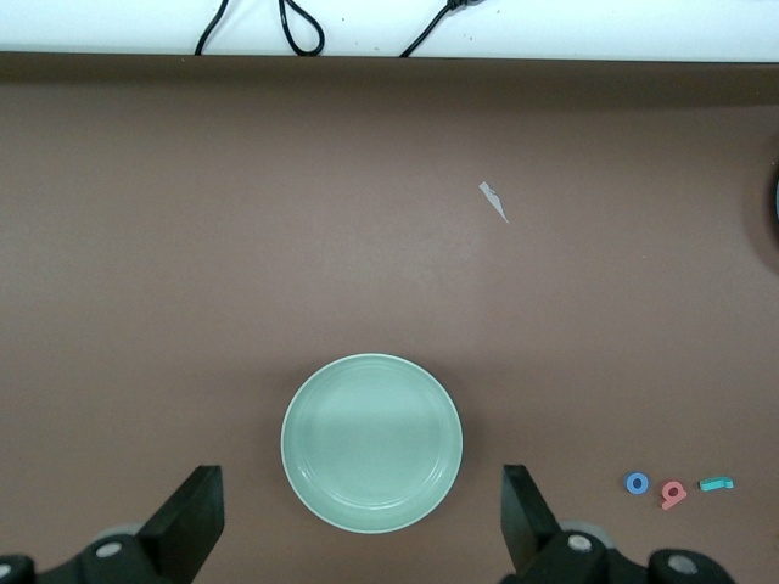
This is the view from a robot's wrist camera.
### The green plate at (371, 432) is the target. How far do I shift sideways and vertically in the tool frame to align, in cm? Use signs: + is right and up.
-1.5, -12.4

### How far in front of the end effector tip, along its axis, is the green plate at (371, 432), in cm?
36.4

